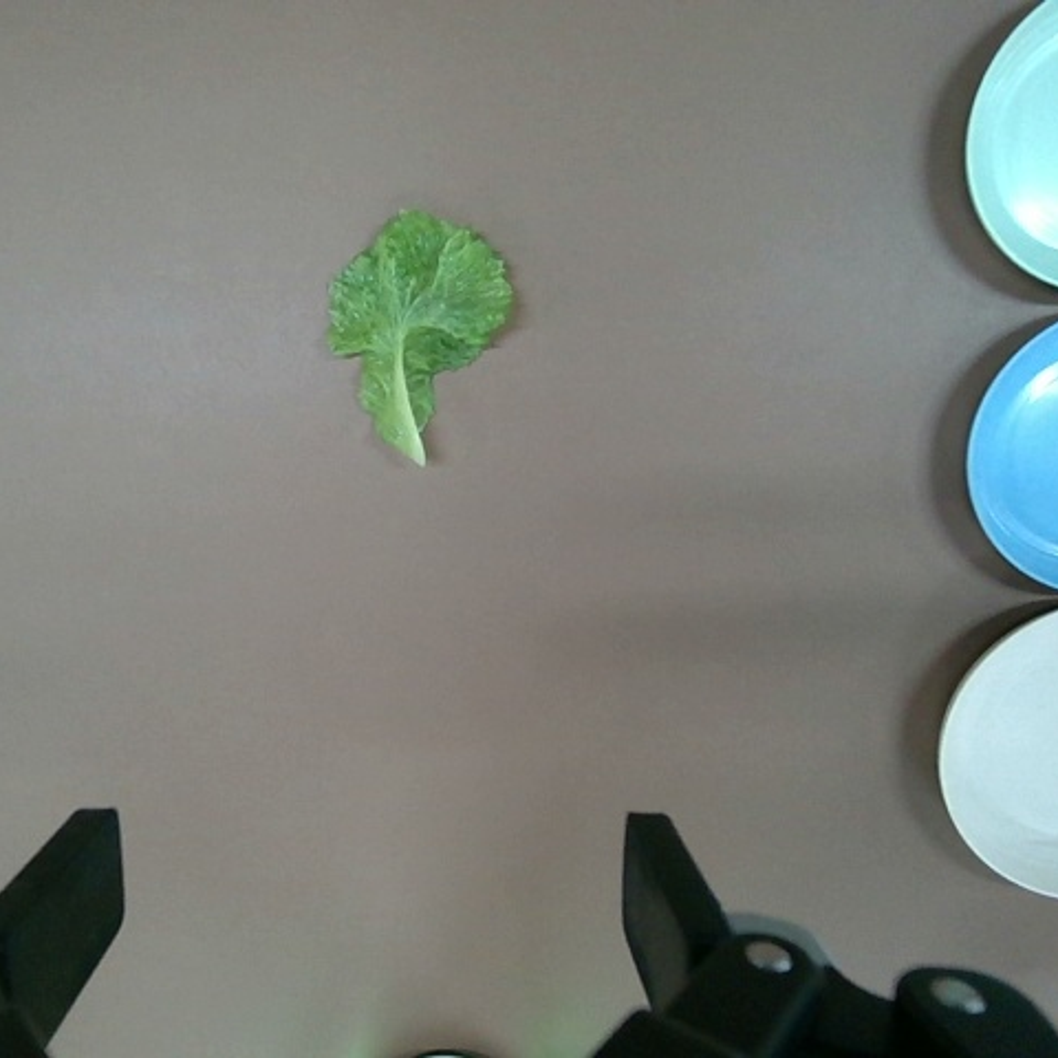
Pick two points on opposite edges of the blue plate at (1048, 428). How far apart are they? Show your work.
True span ≈ 17.2 cm
Opposite edges: (1045, 331), (1045, 583)
Span in the image = 583 − 331 = 252 px
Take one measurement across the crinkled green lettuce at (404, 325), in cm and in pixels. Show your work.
True span ≈ 13.8 cm
Opposite edges: (360, 402), (461, 228)
Span in the image = √((461 − 360)² + (402 − 228)²) = 201 px
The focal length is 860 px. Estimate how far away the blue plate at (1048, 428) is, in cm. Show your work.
Distance = focal length × true span ÷ span in the image = 860 × 17.2 ÷ 252 = 58.7 cm
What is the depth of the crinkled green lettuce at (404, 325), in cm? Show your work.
Distance = focal length × true span ÷ span in the image = 860 × 13.8 ÷ 201 = 59.0 cm
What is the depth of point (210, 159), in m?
0.600
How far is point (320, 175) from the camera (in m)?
0.597
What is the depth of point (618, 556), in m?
0.625
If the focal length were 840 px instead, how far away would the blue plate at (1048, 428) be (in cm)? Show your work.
Distance = focal length × true span ÷ span in the image = 840 × 17.2 ÷ 252 = 57.3 cm
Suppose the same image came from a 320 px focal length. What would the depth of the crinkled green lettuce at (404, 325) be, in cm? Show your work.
Distance = focal length × true span ÷ span in the image = 320 × 13.8 ÷ 201 = 22.0 cm
